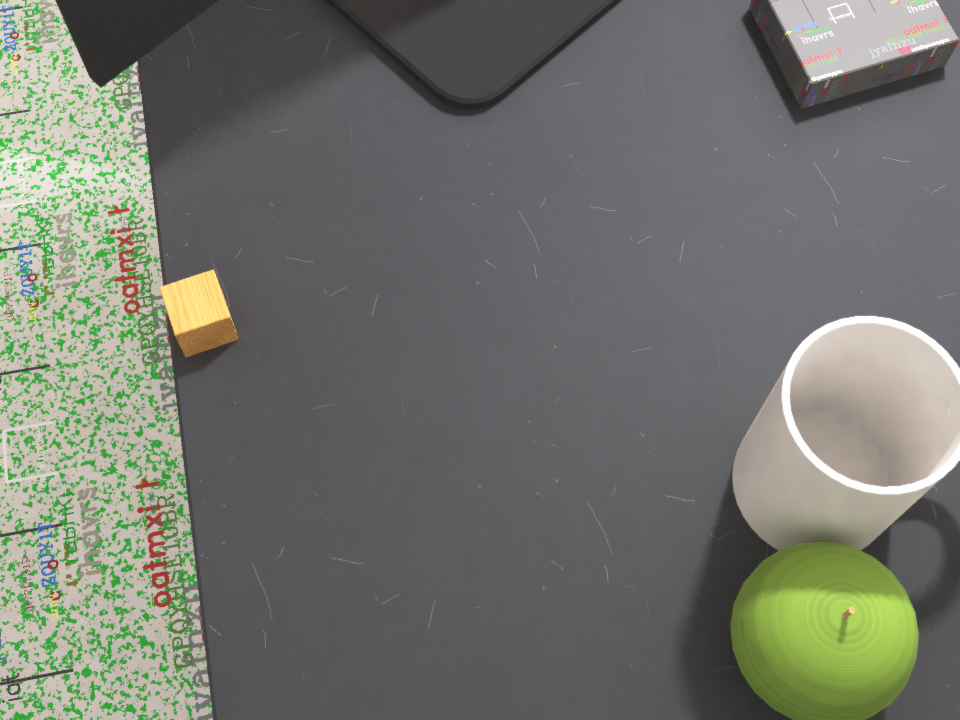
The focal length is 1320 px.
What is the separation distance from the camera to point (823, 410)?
2.154 ft

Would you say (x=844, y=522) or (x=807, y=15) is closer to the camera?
(x=844, y=522)

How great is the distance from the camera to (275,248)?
695mm

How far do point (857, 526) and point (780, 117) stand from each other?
0.844 feet

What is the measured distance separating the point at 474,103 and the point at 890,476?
0.29 m

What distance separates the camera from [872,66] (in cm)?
71.5

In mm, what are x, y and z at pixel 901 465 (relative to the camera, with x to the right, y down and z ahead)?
(200, 50, 626)

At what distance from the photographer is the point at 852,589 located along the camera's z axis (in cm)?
55.5

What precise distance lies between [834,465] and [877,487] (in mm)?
116

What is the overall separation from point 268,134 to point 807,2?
1.002 ft

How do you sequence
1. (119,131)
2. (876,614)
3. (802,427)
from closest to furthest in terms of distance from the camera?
1. (876,614)
2. (802,427)
3. (119,131)

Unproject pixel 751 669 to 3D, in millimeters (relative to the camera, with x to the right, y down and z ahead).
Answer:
(117, 133, 568)

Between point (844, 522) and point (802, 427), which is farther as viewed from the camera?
point (802, 427)

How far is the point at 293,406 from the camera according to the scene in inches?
26.01

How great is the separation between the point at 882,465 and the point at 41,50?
1266 millimetres

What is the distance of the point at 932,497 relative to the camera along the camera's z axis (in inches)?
25.44

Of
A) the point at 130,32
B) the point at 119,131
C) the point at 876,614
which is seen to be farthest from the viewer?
the point at 119,131

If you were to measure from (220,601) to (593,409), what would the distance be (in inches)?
8.02

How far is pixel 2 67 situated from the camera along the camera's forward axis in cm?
158.4

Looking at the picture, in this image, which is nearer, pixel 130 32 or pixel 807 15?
pixel 130 32

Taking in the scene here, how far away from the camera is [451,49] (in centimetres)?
73.3

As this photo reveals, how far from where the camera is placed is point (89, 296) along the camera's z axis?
1.47 meters

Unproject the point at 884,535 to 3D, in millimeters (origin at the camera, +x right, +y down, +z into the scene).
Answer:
(195, 85, 638)
